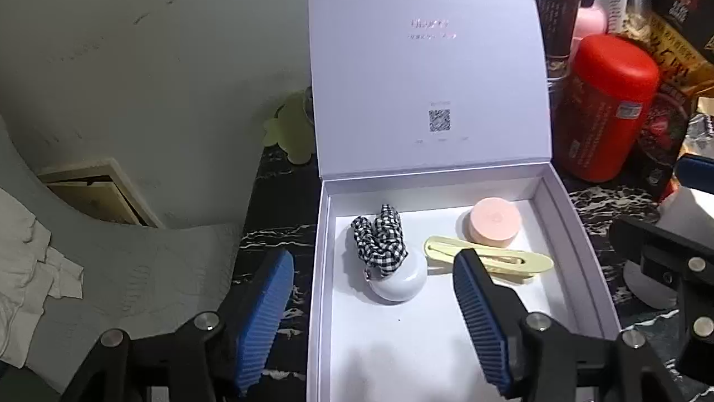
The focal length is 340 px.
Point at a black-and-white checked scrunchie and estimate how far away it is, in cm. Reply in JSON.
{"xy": [380, 238], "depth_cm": 25.4}
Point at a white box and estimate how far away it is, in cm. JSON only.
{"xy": [423, 19], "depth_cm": 29.2}
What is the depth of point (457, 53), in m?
0.294
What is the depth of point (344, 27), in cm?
29.5
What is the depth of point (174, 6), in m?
0.409
